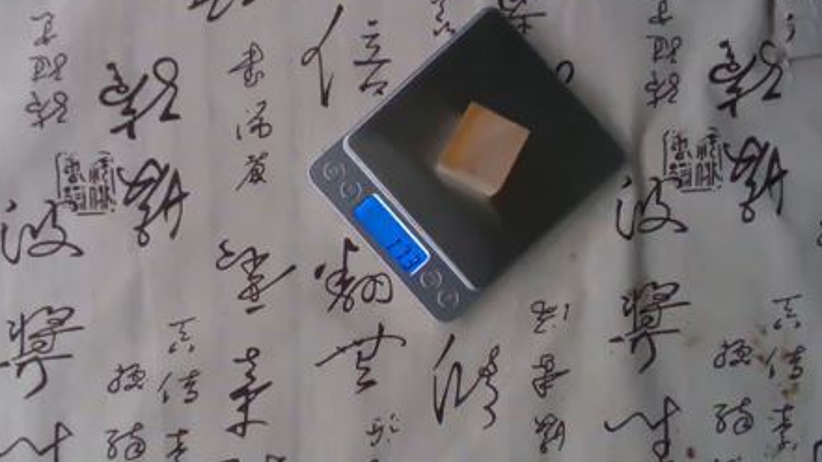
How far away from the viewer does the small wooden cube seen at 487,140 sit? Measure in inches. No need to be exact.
Depth: 15 inches.
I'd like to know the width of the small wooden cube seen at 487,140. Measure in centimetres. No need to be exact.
I'd say 3 centimetres.
